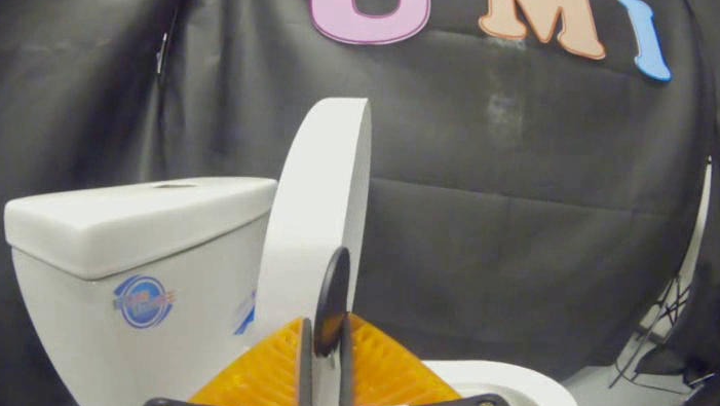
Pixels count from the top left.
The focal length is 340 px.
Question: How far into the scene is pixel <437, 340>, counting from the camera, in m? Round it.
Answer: 0.79

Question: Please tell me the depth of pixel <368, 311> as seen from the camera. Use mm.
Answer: 810

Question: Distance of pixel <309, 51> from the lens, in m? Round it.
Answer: 0.74

